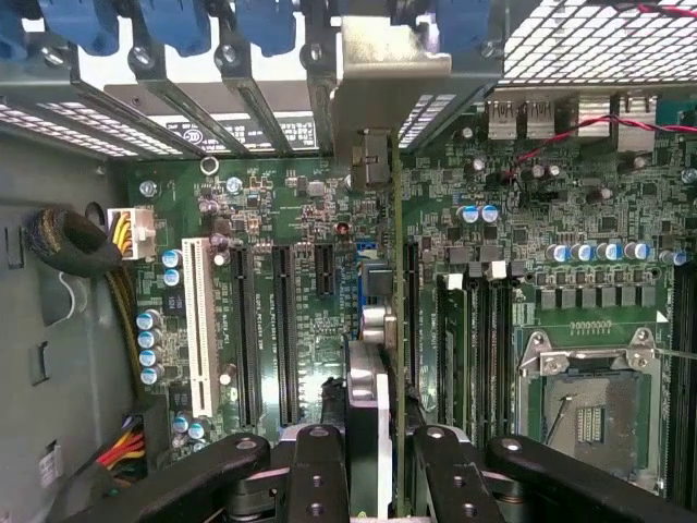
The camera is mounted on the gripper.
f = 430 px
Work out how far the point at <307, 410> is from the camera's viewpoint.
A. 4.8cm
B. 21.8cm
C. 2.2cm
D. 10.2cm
B

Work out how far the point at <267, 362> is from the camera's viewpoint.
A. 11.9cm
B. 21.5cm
B

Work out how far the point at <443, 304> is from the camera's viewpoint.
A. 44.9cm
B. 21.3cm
B

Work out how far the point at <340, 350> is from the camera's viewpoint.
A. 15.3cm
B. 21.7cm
B

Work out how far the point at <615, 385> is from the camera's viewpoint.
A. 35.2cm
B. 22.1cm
B

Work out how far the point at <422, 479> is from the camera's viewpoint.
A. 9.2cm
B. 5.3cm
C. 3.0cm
A

